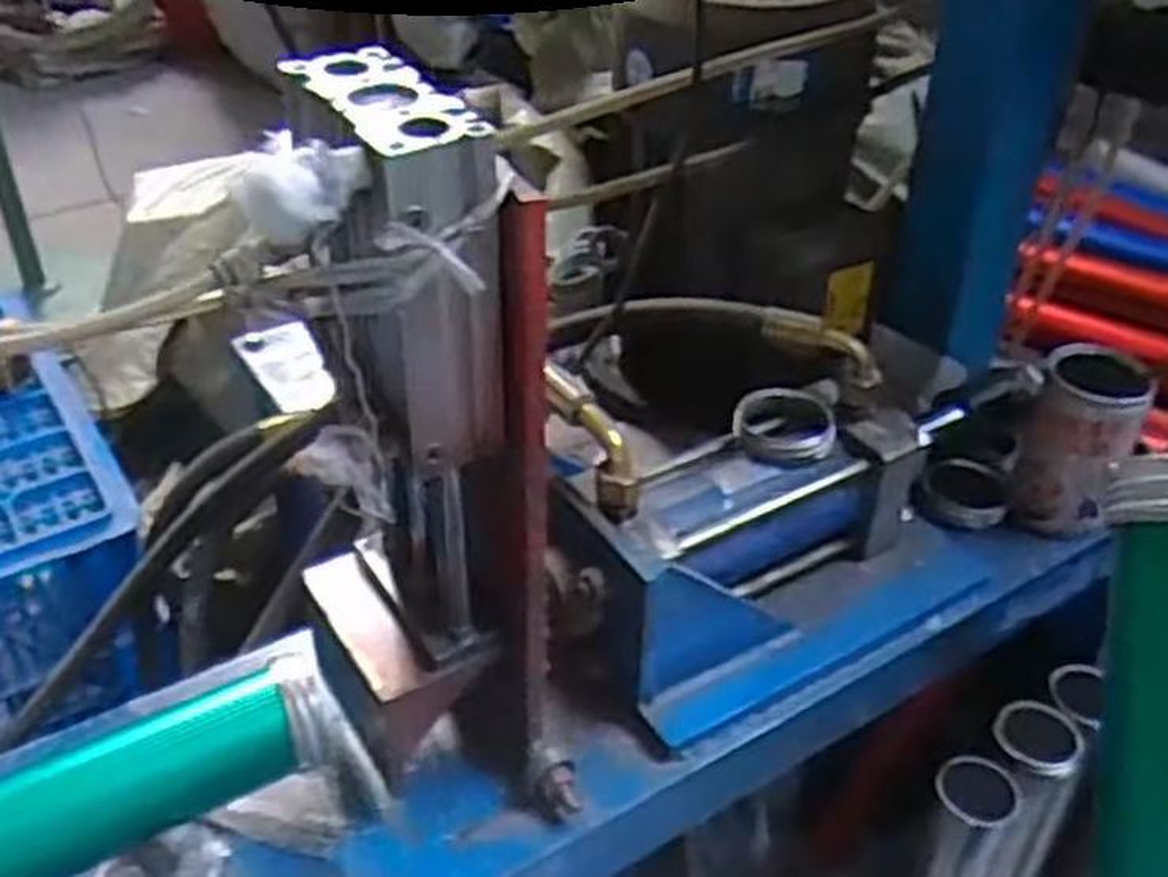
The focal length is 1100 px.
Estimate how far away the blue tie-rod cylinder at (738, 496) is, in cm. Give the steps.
Endpoints: (593, 526), (924, 455)
Actual span ≈ 20.6 cm
Span in the image = √((924 − 593)² + (526 − 455)²) = 339 px
Distance = focal length × actual span ÷ span in the image = 1100 × 20.6 ÷ 339 = 66.8 cm
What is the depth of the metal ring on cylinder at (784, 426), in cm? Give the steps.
Endpoints: (731, 426), (837, 426)
Actual span ≈ 6.5 cm
Span in the image = 837 − 731 = 106 px
Distance = focal length × actual span ÷ span in the image = 1100 × 6.5 ÷ 106 = 67.5 cm
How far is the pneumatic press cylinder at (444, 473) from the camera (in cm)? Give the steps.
Endpoints: (352, 48), (396, 781)
Actual span ≈ 32.1 cm
Span in the image = √((396 − 352)² + (781 − 48)²) = 734 px
Distance = focal length × actual span ÷ span in the image = 1100 × 32.1 ÷ 734 = 48.1 cm
